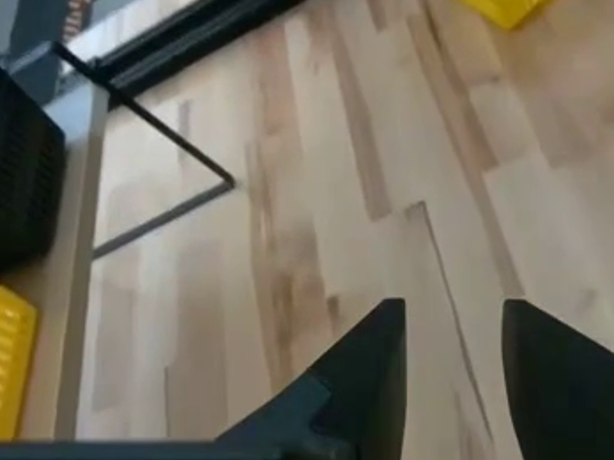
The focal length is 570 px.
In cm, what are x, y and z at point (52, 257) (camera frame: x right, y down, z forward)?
(-13.5, 1.5, 33.6)

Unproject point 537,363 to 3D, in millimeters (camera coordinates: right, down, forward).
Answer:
(34, 20, 80)

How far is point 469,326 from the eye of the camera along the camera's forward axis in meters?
0.340

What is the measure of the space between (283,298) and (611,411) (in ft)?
1.225

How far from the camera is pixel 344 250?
0.417 meters

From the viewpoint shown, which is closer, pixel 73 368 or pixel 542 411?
pixel 542 411

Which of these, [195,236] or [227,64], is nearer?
[195,236]

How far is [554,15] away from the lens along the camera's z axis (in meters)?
0.403

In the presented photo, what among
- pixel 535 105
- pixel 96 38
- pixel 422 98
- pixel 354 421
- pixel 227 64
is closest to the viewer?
pixel 354 421

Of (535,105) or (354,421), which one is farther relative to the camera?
(535,105)

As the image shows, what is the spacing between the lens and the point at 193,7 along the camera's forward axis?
0.640 meters

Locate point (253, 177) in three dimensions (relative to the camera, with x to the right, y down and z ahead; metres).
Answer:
(-0.043, -0.045, 0.502)

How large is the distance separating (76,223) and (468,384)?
0.239 meters

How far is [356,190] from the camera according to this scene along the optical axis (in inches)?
17.11

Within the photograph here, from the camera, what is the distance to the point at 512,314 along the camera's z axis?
0.096 metres

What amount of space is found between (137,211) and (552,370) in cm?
52.9

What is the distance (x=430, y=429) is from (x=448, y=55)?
0.282 metres

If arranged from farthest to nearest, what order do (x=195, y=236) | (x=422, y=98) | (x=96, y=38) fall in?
(x=96, y=38), (x=195, y=236), (x=422, y=98)

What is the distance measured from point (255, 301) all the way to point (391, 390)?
36.8 cm

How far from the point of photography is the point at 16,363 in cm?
29.7

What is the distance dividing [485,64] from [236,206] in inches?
9.23

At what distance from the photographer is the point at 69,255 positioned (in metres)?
0.331

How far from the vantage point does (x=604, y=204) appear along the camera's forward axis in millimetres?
324
